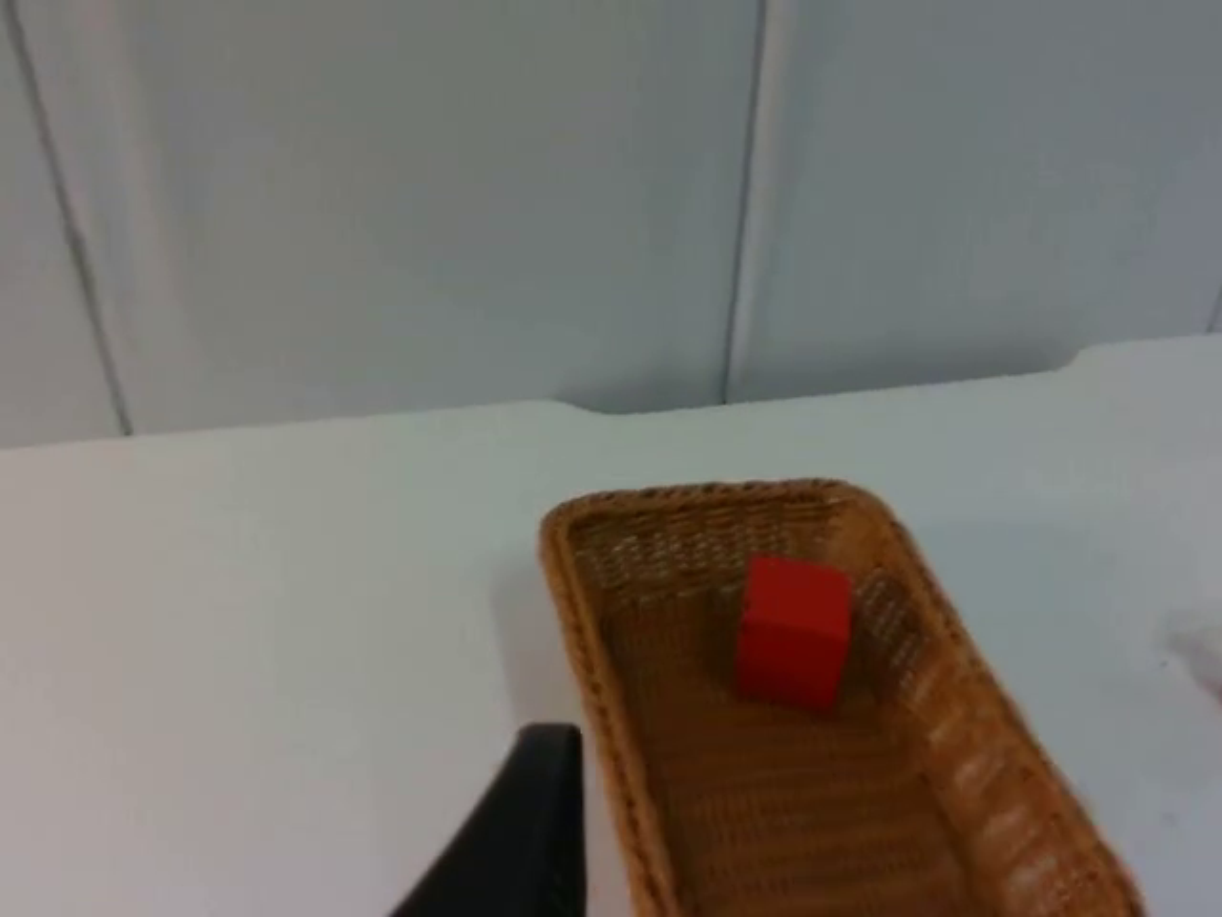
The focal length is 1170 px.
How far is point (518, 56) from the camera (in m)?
0.657
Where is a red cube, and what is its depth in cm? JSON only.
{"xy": [793, 627], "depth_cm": 54.0}
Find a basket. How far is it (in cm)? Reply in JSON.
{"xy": [955, 709], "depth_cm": 53.7}
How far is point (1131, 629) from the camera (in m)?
0.648
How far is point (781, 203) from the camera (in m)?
0.759
